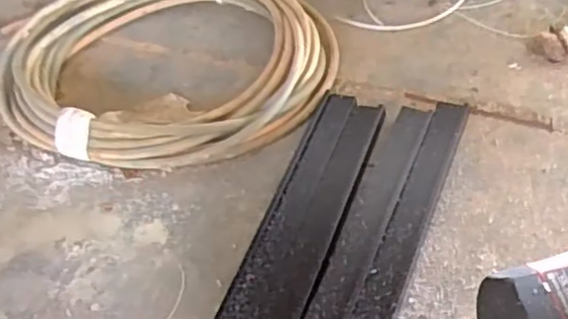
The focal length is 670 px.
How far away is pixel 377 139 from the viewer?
0.872 meters

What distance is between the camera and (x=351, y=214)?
792mm

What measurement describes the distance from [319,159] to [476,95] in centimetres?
24.2

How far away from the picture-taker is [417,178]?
0.813 metres

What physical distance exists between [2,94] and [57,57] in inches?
3.97

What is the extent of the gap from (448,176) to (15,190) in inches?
21.16

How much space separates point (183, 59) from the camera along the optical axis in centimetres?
105.3

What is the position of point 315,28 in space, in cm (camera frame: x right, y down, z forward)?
(5.2, -19.1, 102.3)

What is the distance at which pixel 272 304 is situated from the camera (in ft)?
2.373

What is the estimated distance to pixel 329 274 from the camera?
725mm

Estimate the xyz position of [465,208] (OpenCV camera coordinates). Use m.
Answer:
(0.221, 0.059, 0.787)

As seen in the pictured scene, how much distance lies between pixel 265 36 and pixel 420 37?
236 millimetres

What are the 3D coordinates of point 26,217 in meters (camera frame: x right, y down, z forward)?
(-0.302, 0.074, 0.866)

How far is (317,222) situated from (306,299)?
0.110m

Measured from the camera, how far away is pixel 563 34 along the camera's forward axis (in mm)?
938

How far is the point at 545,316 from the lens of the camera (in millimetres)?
378

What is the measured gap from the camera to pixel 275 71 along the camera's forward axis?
3.110ft
